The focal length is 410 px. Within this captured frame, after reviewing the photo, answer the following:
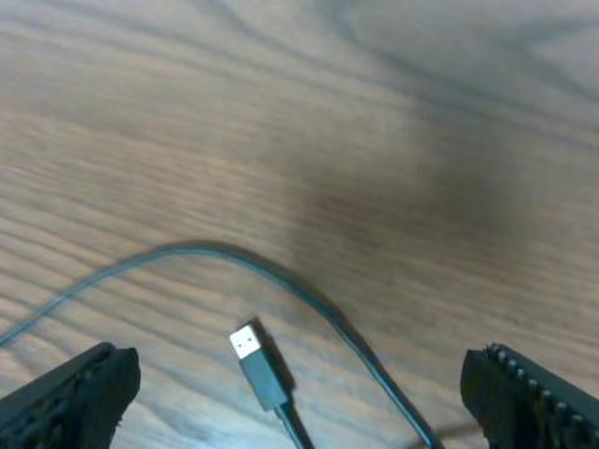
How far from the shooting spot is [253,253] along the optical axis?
0.213 meters

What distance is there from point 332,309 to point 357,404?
4.5 cm

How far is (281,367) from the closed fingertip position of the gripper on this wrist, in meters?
0.109

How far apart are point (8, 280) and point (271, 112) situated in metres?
0.173

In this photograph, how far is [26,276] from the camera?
0.727ft

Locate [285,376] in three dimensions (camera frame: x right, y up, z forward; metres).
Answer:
(-0.007, -0.074, 0.197)

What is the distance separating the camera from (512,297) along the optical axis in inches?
7.72

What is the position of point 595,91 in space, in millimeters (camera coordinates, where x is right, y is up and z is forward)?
(163, 73, 218)

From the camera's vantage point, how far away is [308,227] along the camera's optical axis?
0.214 metres

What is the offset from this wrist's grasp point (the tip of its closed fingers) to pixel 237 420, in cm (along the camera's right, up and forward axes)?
(-3.0, -6.0, 9.8)

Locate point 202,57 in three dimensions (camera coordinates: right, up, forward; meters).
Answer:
(-0.059, 0.101, 0.246)

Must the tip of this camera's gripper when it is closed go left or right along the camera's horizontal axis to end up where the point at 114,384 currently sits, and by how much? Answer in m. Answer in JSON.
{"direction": "left", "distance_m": 0.037}

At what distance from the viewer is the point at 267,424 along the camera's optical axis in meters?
0.192

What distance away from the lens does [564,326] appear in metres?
0.191

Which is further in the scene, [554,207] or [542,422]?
[554,207]

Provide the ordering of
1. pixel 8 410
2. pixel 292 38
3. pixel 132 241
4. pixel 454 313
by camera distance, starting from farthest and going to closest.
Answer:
pixel 292 38 → pixel 132 241 → pixel 454 313 → pixel 8 410

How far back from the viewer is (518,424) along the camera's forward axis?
0.234 ft

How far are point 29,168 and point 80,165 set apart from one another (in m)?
0.032

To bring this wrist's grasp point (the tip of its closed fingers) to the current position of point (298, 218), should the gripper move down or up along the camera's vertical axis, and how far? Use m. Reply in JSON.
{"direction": "up", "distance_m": 0.037}

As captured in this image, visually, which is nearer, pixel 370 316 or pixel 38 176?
pixel 370 316

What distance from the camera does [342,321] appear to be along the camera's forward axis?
20.1 centimetres

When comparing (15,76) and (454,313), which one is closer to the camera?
(454,313)

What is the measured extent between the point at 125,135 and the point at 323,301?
15.0 cm

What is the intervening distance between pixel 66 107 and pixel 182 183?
0.305 feet

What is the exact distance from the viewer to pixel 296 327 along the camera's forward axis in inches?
7.95

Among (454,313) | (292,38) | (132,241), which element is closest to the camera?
(454,313)

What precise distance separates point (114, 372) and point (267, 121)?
0.575 feet
